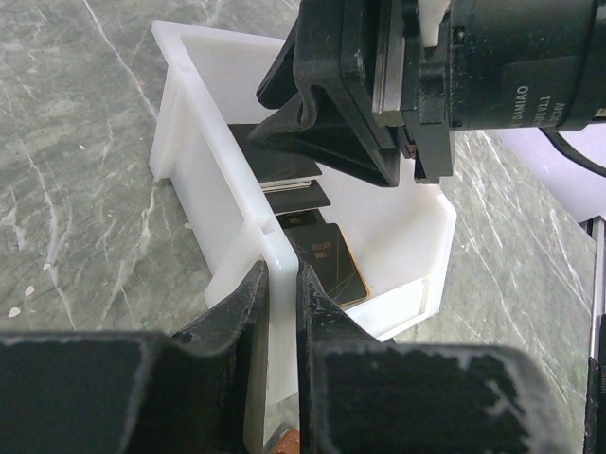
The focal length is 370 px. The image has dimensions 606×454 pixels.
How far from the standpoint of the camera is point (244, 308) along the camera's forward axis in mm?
97

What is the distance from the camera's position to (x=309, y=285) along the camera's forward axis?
0.384 feet

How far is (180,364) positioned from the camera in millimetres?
41

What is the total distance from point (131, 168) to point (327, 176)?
128 mm

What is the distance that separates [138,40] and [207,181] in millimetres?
160

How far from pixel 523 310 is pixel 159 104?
366mm

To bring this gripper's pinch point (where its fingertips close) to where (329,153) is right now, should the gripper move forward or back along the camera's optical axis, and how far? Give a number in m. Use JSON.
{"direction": "forward", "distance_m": 0.028}

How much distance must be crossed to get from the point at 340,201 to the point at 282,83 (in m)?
0.102

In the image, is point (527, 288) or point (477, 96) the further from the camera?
point (527, 288)

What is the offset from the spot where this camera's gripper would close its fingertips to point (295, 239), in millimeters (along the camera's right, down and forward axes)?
(-5, -13, 74)

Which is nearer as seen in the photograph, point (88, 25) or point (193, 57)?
point (193, 57)

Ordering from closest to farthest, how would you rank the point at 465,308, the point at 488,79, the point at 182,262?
the point at 488,79
the point at 182,262
the point at 465,308

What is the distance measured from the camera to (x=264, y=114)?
247 millimetres

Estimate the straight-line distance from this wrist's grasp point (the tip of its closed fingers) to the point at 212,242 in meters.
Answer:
0.074

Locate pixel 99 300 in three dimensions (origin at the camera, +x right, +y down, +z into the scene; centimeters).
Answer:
(-10.0, 3.5, 18.3)

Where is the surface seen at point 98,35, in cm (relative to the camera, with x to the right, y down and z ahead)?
(-14.0, -13.4, 25.4)

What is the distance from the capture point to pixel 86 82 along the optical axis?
9.16 inches

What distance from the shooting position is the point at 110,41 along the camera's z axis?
0.256 meters

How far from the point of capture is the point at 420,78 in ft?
0.299

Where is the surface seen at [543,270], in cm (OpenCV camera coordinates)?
(26.8, 4.6, 40.6)

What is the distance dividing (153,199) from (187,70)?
8.4 cm

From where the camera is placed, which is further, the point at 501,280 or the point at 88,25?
the point at 501,280

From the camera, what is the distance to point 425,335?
10.96 inches

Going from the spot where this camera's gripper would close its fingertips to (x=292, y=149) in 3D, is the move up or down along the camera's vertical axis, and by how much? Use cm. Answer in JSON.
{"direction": "up", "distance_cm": 5.8}

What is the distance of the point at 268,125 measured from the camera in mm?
170

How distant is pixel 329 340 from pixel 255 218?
7.4 cm

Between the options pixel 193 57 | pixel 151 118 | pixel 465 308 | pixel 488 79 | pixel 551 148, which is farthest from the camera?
pixel 551 148
